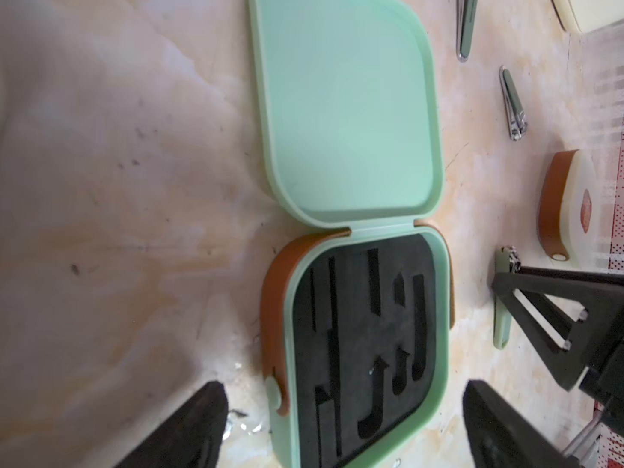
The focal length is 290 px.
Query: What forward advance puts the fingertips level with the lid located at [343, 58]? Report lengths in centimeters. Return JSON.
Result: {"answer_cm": 8.5}
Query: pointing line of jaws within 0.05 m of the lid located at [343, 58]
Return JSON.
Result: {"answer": false}
